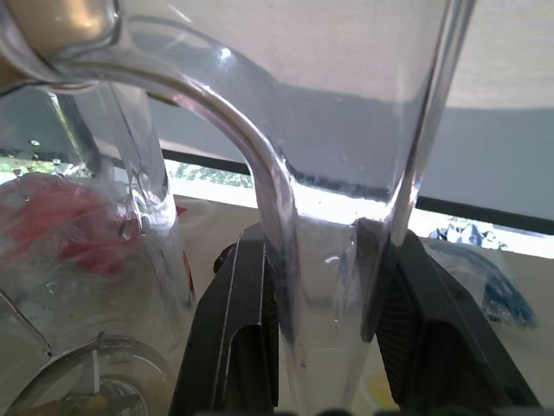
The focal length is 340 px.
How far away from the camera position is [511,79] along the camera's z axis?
1.614ft

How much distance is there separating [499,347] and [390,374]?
0.02 metres

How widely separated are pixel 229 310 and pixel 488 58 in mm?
585

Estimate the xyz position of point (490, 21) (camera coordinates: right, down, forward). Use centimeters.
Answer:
(29.9, -25.7, 46.5)

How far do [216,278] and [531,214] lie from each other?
70.1cm

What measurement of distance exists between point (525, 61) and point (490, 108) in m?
0.07

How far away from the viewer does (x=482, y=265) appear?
40.4cm

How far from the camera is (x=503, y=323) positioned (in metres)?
0.36

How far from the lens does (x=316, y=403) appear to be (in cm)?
8.4

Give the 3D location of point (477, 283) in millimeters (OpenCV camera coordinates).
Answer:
(227, 84, 376)

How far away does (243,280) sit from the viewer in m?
0.07

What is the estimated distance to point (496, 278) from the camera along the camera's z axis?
0.39 meters

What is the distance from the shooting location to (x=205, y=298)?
0.206 ft

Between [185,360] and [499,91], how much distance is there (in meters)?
0.60

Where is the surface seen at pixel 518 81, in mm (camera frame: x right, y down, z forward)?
(357, -183, 490)

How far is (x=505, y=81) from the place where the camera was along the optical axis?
49.7cm

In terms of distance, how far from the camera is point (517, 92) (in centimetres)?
49.7

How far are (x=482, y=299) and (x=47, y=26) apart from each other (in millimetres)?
426
